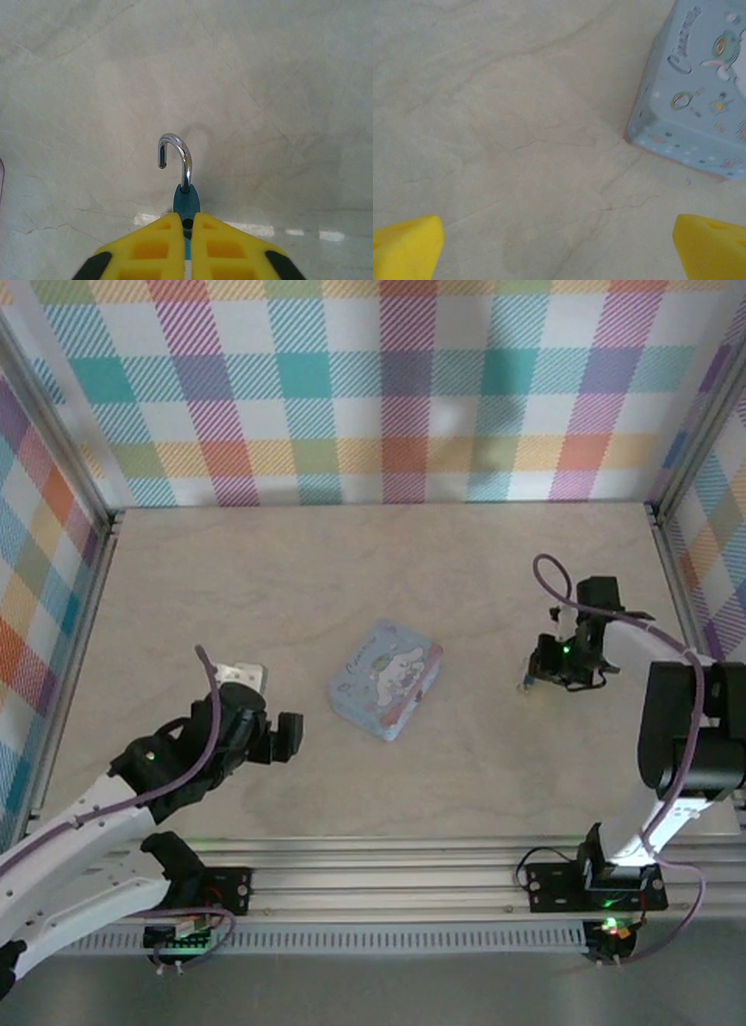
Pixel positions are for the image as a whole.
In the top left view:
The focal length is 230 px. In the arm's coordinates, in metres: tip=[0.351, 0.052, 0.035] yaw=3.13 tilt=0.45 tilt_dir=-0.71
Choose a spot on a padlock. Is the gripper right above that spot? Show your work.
Padlock: at (187, 199)
Spot straight below the gripper: (200, 207)
Error right in the picture ≈ -0.005 m
Error up in the picture ≈ 0.005 m
Picture right, in the arm's axes = (cos(yaw), sin(yaw)) = (cos(3.13), sin(3.13)) = (-1.000, 0.012)
Picture up, in the arm's axes = (-sin(yaw), cos(yaw)) = (-0.012, -1.000)
Move = error right × picture right + error up × picture up = -0.005 × (-1.000, 0.012) + 0.005 × (-0.012, -1.000) = (0.005, -0.005) m
New position = tip + move = (0.351, 0.052) + (0.005, -0.005) = (0.356, 0.047) m
Length of the move = √(0.005² + (-0.005)²) = 0.007 m
Lined up (within 0.02 m)? 0.007 < 0.02, so yes
